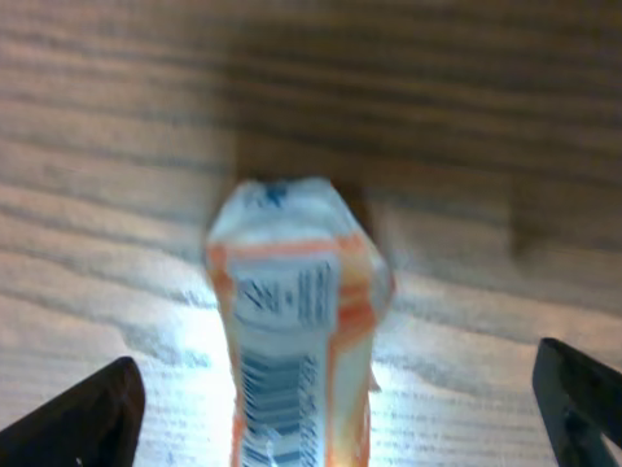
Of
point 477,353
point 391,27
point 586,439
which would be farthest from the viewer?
point 477,353

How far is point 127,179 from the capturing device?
11.9cm

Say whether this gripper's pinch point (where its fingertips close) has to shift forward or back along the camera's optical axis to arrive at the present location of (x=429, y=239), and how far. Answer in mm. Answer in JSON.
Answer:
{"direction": "forward", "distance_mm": 21}

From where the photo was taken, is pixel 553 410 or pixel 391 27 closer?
pixel 553 410

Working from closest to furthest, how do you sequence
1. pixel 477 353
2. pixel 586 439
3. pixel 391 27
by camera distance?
1. pixel 586 439
2. pixel 391 27
3. pixel 477 353

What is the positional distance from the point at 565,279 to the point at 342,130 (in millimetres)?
75

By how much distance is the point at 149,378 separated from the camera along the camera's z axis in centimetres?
13.6

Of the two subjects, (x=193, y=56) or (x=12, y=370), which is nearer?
(x=193, y=56)

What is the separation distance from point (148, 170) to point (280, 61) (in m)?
0.05

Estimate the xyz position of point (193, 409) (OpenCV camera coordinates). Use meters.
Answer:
(-0.038, 0.057, 0.137)

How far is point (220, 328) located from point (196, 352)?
0.038ft

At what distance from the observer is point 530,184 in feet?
0.36

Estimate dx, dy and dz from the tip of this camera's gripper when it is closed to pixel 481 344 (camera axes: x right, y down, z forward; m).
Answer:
(0.047, -0.002, 0.028)

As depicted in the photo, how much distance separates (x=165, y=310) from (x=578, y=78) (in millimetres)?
130

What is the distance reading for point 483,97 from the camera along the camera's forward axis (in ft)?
0.34

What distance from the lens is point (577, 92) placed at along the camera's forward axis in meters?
0.10

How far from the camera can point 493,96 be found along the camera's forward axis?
0.343 ft

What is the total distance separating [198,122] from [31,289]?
75mm

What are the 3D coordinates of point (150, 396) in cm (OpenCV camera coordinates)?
(-3.5, 3.6, 9.4)

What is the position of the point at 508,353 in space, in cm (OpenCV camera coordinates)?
(5.9, 3.6, 12.2)

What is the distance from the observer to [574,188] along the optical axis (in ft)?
0.36

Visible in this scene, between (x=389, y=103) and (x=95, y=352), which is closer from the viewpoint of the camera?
(x=389, y=103)

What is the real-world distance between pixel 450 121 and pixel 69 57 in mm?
101

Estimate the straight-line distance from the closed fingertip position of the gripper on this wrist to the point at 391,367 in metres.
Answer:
0.04

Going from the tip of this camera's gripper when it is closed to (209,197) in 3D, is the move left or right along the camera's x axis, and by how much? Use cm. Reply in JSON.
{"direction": "left", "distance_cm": 3.2}

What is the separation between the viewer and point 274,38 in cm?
10.6

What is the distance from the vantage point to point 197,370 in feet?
0.44
